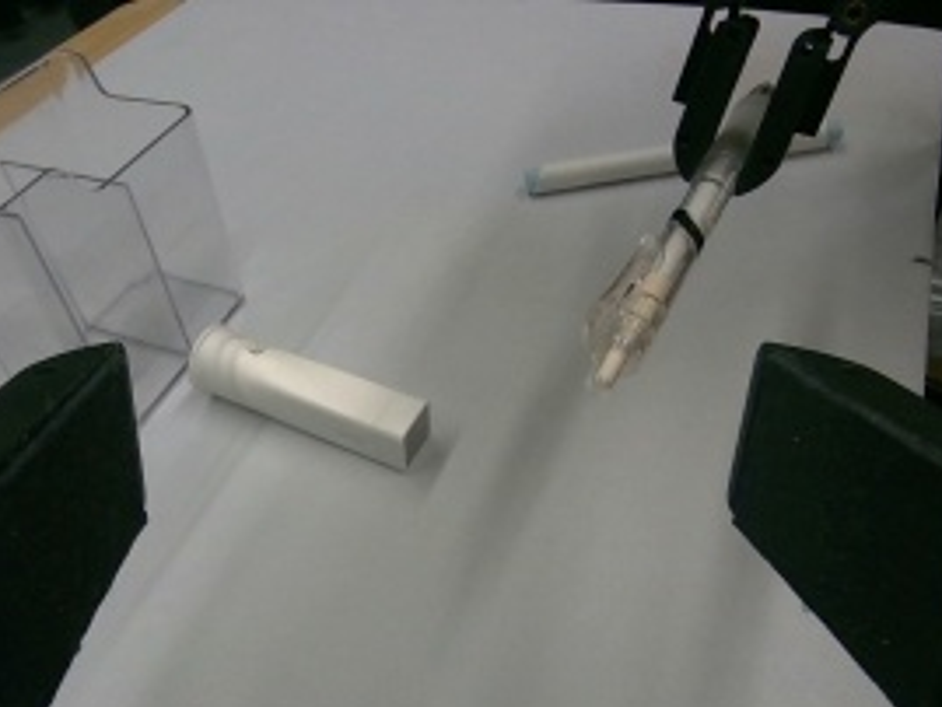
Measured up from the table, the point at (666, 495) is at 0 in.
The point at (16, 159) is 3 in above the table.
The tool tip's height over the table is 5 in.
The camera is 8 in above the table.
